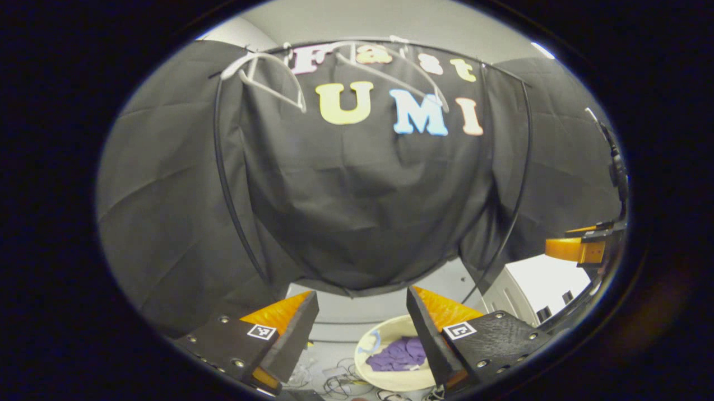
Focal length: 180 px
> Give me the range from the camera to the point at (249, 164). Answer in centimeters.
roughly 90.9cm
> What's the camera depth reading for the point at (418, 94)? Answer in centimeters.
roughly 81.1cm
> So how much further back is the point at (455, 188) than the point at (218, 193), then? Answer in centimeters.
roughly 24.9cm
